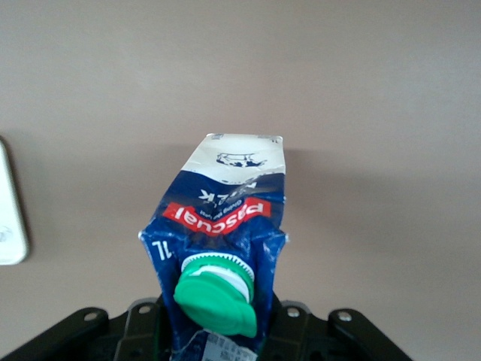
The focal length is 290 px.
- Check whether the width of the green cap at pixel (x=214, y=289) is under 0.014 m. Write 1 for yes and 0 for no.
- 0
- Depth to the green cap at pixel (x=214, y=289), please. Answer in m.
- Roughly 0.108 m.
